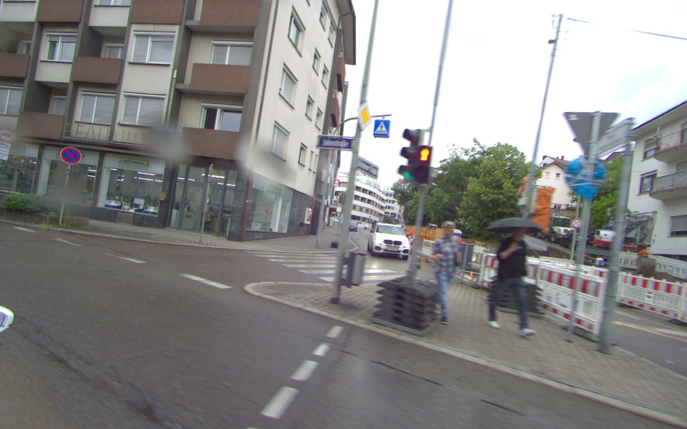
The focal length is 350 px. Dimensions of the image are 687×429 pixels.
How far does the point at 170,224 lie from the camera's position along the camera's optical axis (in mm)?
17060

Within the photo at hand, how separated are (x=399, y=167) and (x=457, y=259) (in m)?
1.91

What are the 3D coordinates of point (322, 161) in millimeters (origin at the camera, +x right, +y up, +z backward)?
(-1659, 4386, -25597)

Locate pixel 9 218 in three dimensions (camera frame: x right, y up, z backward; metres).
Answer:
(-12.40, 0.18, -13.04)

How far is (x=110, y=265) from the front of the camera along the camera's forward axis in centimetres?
759

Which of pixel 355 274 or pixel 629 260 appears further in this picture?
pixel 629 260

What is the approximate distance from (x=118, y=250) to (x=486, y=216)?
95.4ft

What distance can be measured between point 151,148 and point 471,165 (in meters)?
41.5

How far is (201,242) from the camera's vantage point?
13572mm

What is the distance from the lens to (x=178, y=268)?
825 cm

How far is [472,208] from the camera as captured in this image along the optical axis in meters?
33.2

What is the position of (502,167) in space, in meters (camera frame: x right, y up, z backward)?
(14.28, 4.91, -31.98)

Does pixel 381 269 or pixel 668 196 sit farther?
pixel 668 196

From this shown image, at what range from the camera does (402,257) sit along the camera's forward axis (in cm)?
1886

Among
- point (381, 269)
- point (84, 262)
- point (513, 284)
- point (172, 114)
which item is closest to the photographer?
point (513, 284)

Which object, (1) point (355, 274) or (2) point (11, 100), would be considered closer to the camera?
(1) point (355, 274)

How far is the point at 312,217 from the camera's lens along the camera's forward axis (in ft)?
90.5

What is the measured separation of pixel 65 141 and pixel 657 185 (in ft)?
120

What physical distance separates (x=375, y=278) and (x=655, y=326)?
6.99 metres

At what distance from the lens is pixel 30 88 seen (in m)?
18.5

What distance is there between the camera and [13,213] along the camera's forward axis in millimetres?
13072

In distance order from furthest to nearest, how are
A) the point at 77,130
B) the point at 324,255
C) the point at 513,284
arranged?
1. the point at 77,130
2. the point at 324,255
3. the point at 513,284

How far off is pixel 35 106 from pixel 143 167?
24.9ft
